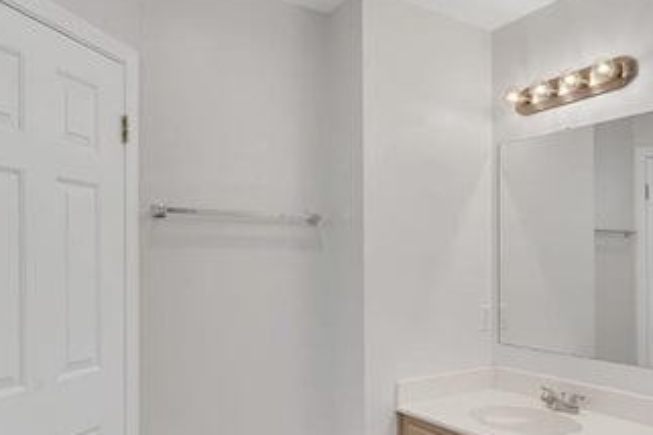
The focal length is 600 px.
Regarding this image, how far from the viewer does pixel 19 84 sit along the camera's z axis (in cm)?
184

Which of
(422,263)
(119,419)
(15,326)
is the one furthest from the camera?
(422,263)

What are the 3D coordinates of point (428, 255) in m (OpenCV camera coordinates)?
(0.45, 0.17, 2.56)

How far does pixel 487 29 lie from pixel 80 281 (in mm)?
2002

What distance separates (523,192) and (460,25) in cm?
80

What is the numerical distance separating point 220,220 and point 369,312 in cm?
68

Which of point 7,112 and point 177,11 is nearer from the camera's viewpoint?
point 7,112

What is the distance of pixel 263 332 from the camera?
2.50m

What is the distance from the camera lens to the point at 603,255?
2.27 metres

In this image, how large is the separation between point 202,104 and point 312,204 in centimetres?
58

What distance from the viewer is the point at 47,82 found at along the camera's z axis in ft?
6.31

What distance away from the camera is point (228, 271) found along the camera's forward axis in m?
2.46

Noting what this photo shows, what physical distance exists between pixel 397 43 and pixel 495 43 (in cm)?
54

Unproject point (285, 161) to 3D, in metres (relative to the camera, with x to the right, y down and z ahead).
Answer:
(-0.15, -0.22, 2.61)

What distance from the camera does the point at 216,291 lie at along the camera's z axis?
2.43 meters

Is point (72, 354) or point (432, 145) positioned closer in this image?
point (72, 354)

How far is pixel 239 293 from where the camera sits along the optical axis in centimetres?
247

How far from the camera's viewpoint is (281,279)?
8.41 ft

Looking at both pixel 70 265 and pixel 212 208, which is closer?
pixel 70 265

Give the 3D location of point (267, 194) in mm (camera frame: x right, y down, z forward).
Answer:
(-222, -87, 2569)

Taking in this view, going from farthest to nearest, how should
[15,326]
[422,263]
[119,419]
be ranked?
[422,263], [119,419], [15,326]

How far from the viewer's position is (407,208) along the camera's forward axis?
8.26ft

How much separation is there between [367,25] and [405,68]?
0.23 metres
